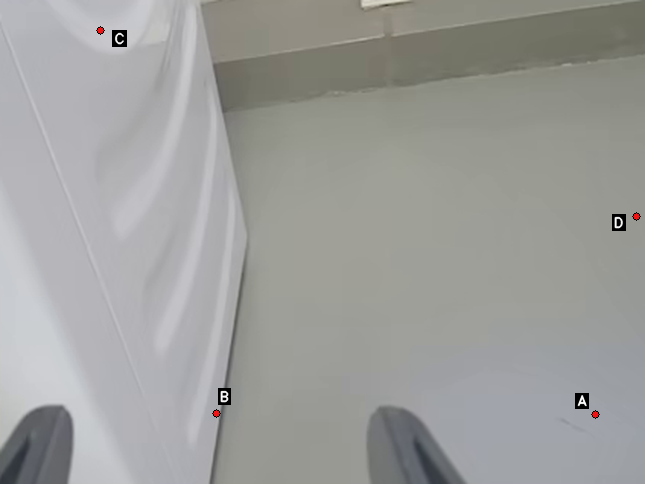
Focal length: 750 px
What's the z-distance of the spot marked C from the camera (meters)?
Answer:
0.402
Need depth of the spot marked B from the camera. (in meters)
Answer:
0.594
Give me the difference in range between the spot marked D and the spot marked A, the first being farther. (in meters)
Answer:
0.185
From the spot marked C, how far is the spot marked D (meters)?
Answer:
0.566
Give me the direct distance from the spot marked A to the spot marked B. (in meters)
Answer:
0.288
